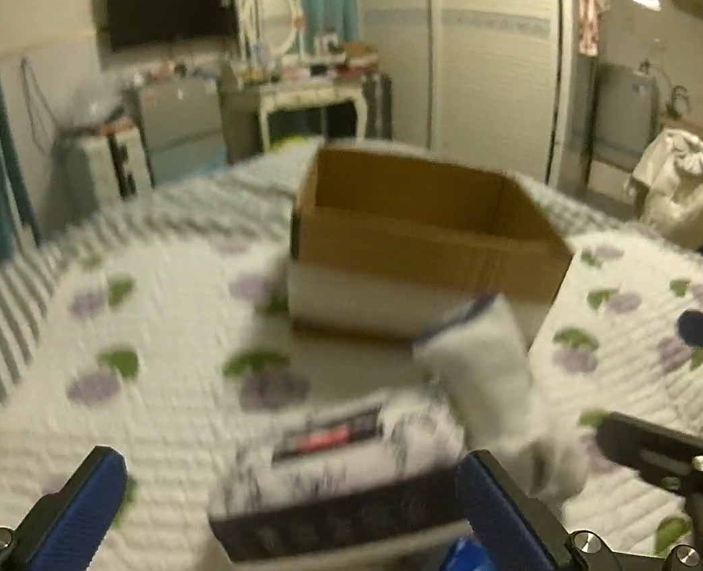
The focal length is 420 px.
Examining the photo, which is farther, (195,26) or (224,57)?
(224,57)

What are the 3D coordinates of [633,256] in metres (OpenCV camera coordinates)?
(0.381, -0.051, 0.467)

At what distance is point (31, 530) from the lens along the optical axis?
5.2cm

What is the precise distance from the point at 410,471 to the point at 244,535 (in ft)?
0.258

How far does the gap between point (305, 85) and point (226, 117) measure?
1.487 ft

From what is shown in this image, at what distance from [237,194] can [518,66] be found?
2143 millimetres

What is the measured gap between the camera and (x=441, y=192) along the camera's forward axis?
449 millimetres

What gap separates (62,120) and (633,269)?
7.008 ft

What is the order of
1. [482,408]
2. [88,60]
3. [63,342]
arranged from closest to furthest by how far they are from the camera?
[482,408] → [63,342] → [88,60]

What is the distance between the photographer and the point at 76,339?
0.998 feet

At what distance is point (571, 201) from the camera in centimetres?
61.4

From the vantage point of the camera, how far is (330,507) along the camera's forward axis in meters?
0.140

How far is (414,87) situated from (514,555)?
2.842 metres

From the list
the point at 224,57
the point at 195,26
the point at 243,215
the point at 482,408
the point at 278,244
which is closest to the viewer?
the point at 482,408

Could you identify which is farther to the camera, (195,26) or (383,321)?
(195,26)

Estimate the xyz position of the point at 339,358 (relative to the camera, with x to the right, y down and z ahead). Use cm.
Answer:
(-0.9, 5.7, 32.4)

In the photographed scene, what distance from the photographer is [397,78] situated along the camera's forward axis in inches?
101.39

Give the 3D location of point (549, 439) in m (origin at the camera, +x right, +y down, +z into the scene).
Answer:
(0.104, 0.074, 0.186)

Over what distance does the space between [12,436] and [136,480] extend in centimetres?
11.1

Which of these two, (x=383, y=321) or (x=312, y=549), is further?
(x=383, y=321)

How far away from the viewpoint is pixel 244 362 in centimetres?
30.7

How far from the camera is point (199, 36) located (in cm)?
183.3

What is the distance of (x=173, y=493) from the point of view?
215 mm
